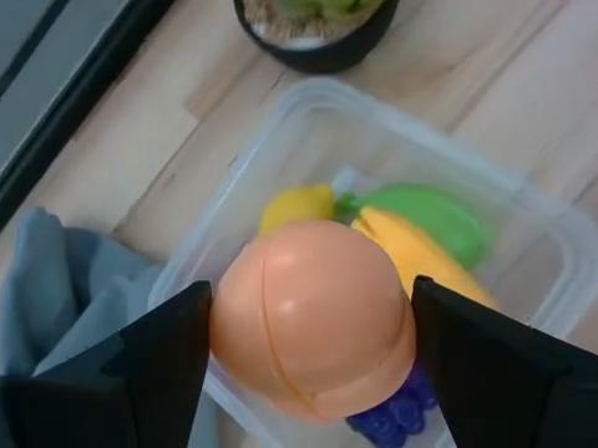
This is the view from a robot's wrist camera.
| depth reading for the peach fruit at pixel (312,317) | 3.5 in |
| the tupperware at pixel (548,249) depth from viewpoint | 9.3 in |
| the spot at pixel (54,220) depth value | 11.1 in |
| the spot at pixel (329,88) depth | 8.3 in |
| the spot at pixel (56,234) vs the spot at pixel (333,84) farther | the spot at pixel (56,234) |
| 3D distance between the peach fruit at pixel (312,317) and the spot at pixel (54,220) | 10.5 in |
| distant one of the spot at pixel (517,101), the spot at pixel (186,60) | the spot at pixel (186,60) |
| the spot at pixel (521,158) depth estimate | 9.7 in |
